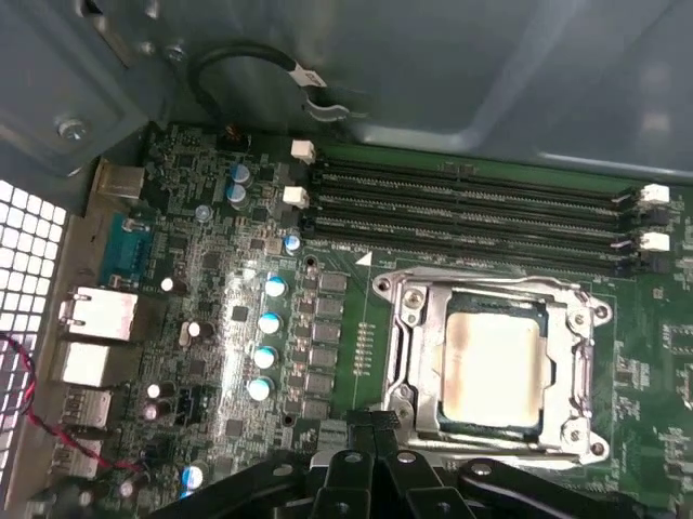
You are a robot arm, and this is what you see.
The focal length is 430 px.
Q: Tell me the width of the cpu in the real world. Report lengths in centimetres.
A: 4.1
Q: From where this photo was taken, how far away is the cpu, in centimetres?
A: 17.4
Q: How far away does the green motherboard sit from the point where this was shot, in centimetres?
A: 18.5
